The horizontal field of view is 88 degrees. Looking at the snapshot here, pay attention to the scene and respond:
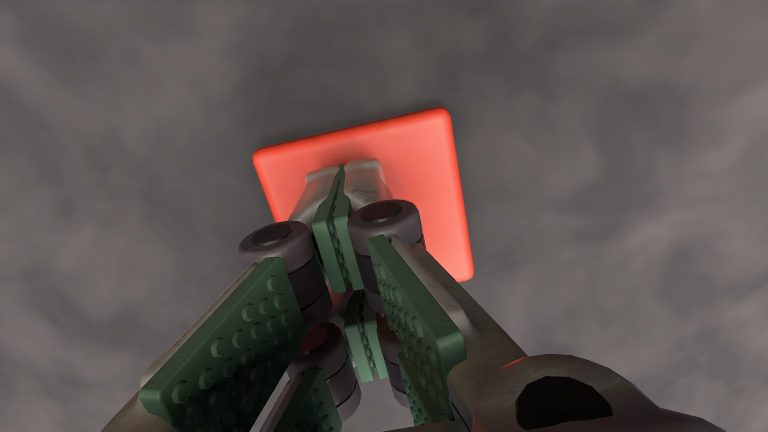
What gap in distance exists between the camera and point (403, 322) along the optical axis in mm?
64

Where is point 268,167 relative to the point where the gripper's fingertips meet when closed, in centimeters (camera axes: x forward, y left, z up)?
(0.9, 3.2, 2.8)

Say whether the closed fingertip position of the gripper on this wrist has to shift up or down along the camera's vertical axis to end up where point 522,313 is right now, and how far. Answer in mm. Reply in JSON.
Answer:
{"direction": "down", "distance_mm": 31}

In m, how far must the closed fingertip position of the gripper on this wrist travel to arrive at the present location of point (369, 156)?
0.033

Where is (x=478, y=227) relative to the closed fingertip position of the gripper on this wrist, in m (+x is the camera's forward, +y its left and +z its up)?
(0.030, -0.045, 0.007)

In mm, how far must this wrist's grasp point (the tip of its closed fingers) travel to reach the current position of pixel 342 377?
41

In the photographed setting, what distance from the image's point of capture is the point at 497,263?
0.542 feet

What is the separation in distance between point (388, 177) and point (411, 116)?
0.022 meters

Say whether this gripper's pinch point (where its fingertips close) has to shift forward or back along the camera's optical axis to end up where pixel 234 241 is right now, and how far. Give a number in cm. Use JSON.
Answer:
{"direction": "forward", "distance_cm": 3.0}

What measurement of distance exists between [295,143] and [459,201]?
0.200 ft

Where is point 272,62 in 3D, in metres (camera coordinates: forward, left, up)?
(0.131, 0.036, 0.050)

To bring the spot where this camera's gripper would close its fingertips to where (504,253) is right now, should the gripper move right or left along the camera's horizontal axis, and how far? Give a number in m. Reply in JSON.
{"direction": "right", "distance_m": 0.057}

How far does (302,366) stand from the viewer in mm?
93

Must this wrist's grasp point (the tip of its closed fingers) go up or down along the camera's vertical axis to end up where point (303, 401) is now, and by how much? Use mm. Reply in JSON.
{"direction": "down", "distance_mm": 28}

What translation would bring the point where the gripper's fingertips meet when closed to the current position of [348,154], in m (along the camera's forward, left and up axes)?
(0.008, 0.004, 0.032)

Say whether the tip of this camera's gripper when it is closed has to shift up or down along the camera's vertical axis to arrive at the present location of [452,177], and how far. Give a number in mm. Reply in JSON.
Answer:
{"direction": "up", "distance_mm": 25}

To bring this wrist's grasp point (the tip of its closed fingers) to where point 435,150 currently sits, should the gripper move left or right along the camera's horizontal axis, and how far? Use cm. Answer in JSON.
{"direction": "right", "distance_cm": 2.5}

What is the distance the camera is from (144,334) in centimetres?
17.7

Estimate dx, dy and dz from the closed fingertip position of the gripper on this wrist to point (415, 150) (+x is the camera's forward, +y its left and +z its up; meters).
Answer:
(0.008, -0.019, 0.033)
